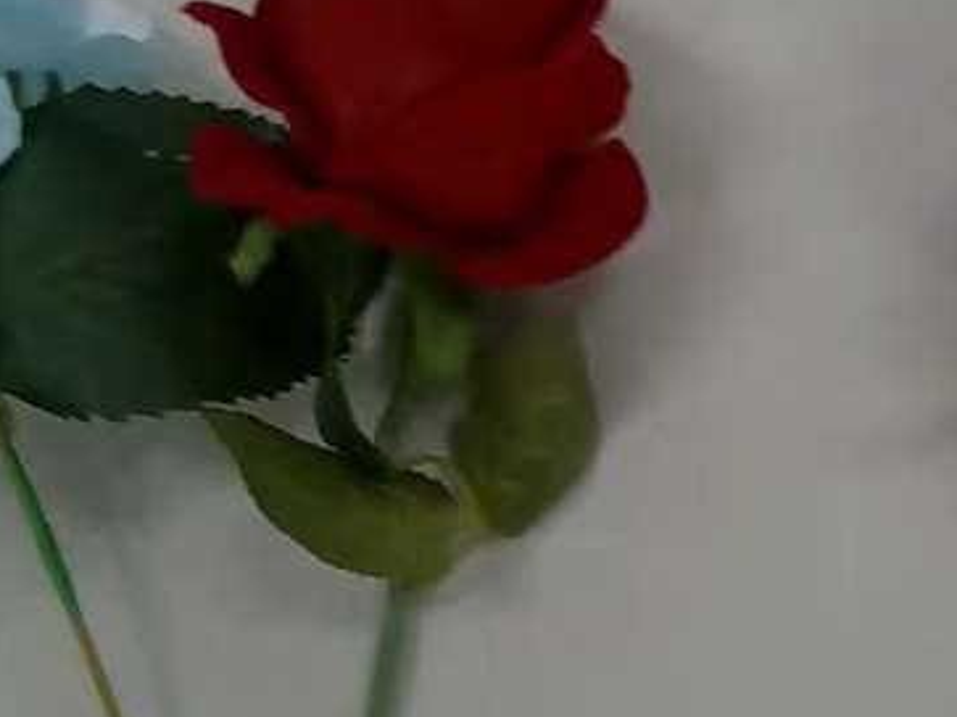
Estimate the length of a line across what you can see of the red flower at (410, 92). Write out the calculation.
True size ≈ 7.5 cm
Edges: (246, 92), (628, 92)
Apparent size = 628 - 246 = 382 px
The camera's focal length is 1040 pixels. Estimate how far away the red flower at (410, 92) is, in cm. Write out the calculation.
Distance = focal length · true size / apparent size = 1040 · 7.5 / 382 = 20.4 cm
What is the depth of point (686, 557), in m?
0.224
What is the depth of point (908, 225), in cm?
21.7
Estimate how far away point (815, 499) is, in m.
0.218
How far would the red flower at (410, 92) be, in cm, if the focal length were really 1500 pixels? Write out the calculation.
Distance = focal length · true size / apparent size = 1500 · 7.5 / 382 = 29.5 cm
